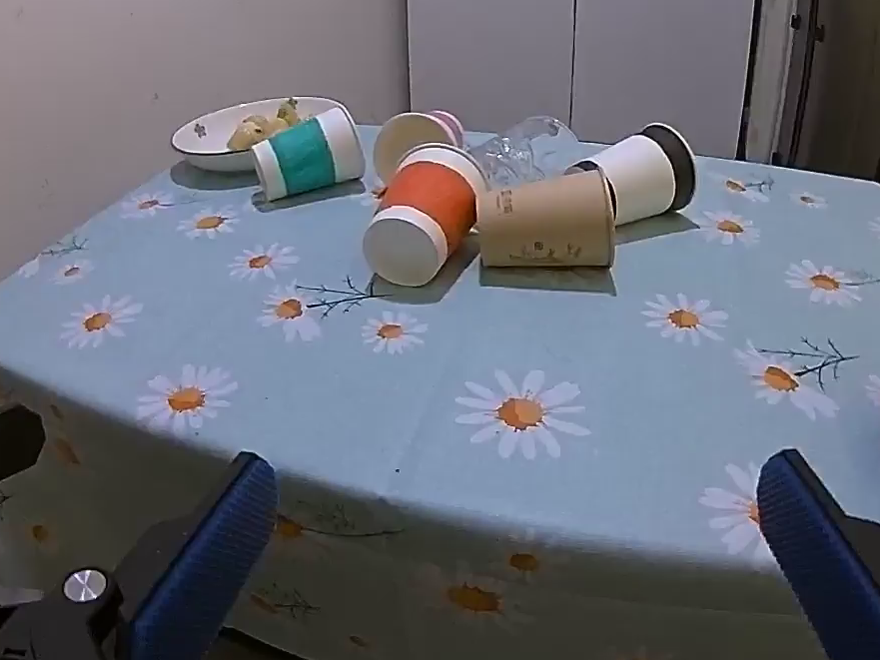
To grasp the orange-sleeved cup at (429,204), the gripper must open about 2.4 inches.
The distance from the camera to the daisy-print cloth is 10.8 inches.
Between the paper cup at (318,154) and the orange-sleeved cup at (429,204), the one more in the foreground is the orange-sleeved cup.
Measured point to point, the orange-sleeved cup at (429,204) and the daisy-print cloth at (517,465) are 7.4 inches apart.
